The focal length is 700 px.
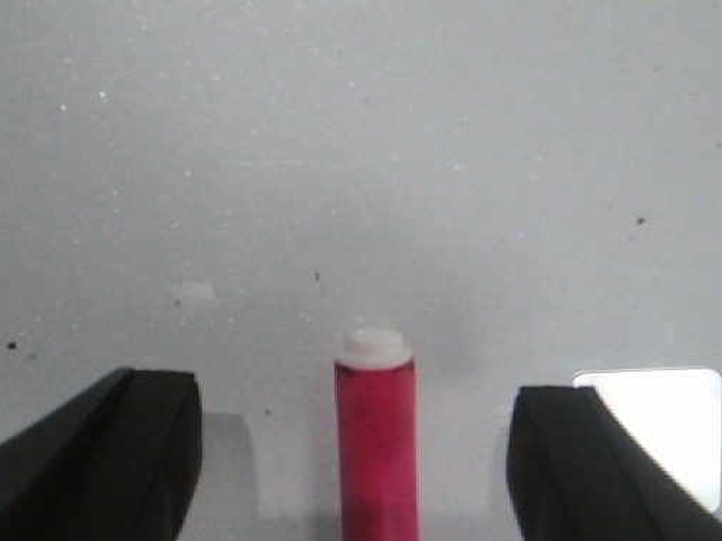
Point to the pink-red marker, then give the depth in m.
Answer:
(379, 498), 0.139 m

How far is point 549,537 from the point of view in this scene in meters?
0.091

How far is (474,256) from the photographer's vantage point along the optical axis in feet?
0.487

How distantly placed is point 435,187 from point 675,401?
0.070 meters

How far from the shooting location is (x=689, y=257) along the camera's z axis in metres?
0.150

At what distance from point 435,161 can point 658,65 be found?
0.050 meters

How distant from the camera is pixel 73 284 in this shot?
0.480ft

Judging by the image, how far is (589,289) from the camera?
150 mm

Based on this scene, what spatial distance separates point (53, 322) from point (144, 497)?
0.250ft

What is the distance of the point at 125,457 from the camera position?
0.090m

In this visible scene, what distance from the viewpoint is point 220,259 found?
0.147 meters

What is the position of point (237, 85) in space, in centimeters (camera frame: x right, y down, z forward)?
(-2.5, -3.8, 14.4)

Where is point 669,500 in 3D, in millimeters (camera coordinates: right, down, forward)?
(36, 27, 83)

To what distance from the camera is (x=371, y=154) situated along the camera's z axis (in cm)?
14.6
